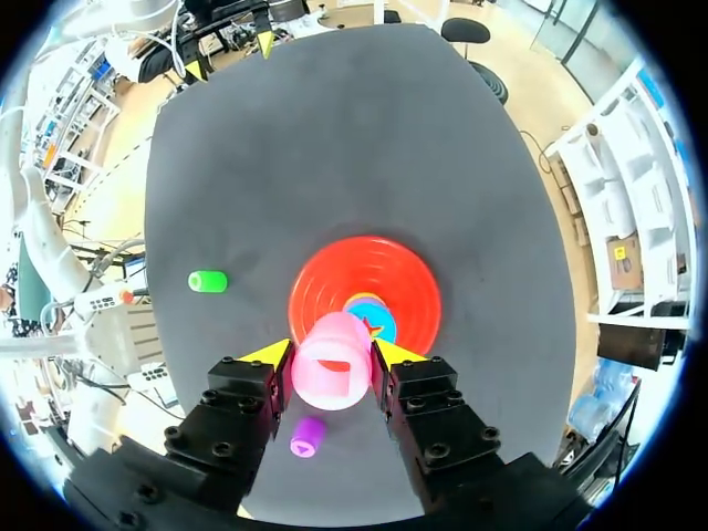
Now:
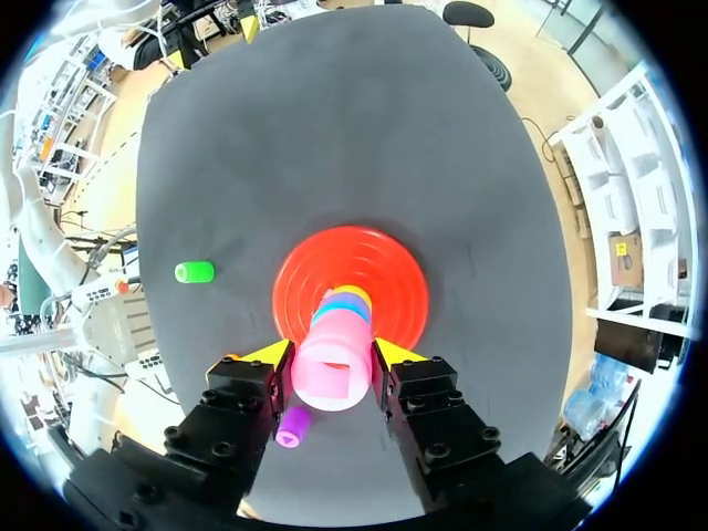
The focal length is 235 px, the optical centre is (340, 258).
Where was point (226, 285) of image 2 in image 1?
[240, 295]
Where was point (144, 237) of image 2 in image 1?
[153, 246]
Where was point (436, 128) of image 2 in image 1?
[441, 143]
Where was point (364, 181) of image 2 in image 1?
[375, 194]
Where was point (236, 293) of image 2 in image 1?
[249, 304]
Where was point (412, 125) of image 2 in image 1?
[418, 140]
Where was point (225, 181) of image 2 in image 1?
[237, 194]
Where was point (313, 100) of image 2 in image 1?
[324, 115]
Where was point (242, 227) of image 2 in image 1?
[256, 238]
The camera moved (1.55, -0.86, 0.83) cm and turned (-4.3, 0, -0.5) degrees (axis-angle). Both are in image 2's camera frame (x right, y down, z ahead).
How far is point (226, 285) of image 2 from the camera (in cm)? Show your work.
Match in image 1: (240, 295)
Lens distortion: too large to triangulate
Depth ~ 27.7 cm
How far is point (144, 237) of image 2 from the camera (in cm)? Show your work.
Match in image 1: (153, 246)
Lens distortion: too large to triangulate
Depth ~ 30.3 cm
